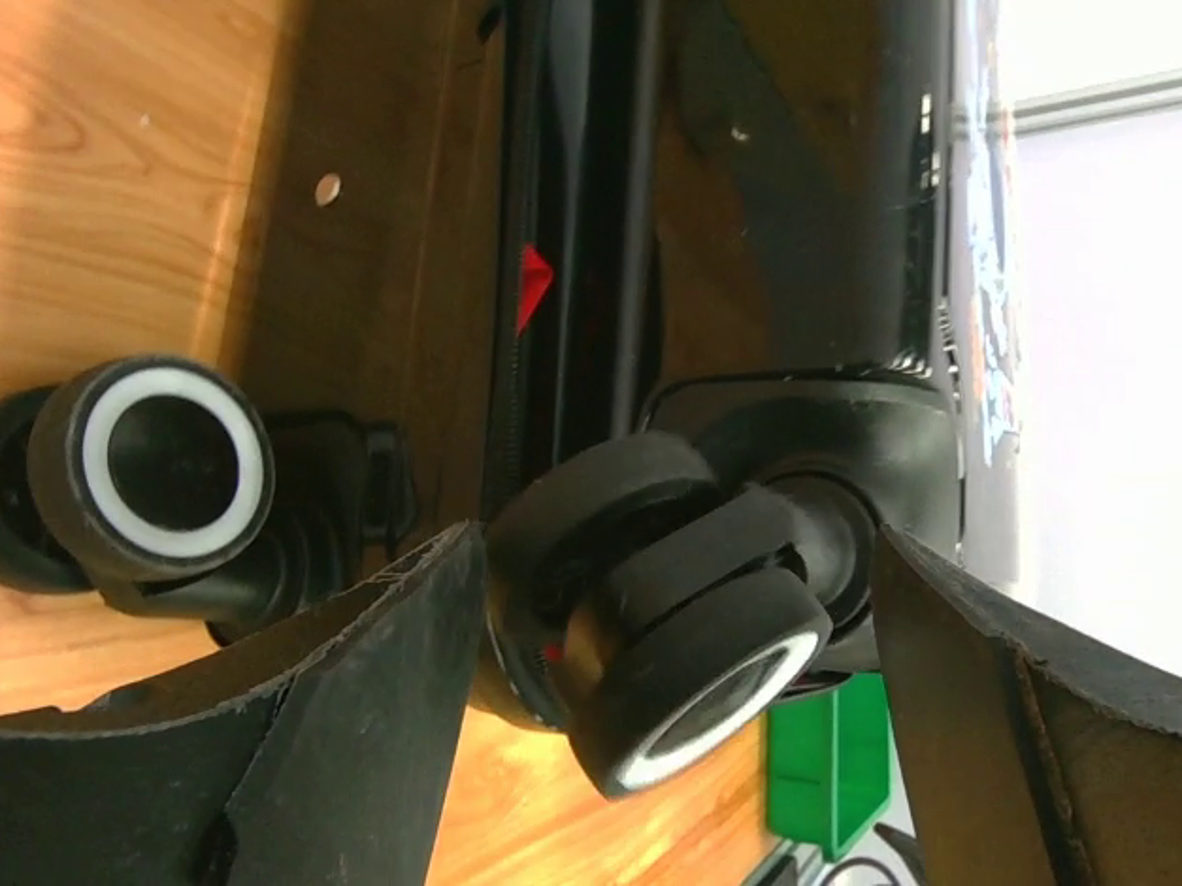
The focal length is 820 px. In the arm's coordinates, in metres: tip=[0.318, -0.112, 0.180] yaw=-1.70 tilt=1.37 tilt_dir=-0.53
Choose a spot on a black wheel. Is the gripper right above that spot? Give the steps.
Black wheel: at (149, 470)
Going straight down, the gripper lands at: (676, 536)
Offset right in the image ≈ -0.023 m
Offset up in the image ≈ 0.017 m
Image right, in the arm's axes = (cos(yaw), sin(yaw)) = (cos(-1.70), sin(-1.70)) = (-0.129, -0.992)
Image up, in the arm's axes = (-sin(yaw), cos(yaw)) = (0.992, -0.129)
Move = offset right * image right + offset up * image up = -0.023 * (-0.129, -0.992) + 0.017 * (0.992, -0.129) = (0.020, 0.021) m
Goal = tip + move = (0.318, -0.112) + (0.020, 0.021) = (0.338, -0.091) m
Distance to move = sqrt(0.020^2 + 0.021^2) = 0.029 m
Lined up (within 0.02 m)? 0.029 >= 0.02, so no
